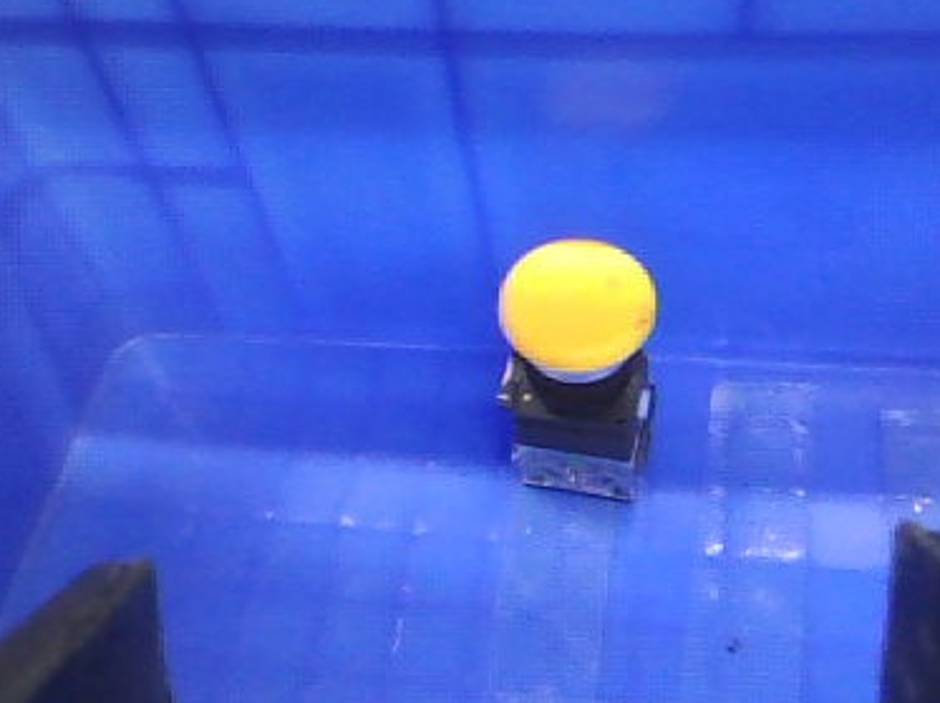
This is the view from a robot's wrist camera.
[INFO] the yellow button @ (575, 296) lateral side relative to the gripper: right
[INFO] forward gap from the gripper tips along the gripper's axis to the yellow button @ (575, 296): 18.6 cm
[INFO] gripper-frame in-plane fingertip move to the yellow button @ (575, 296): 1.4 cm to the right, then 3.5 cm down
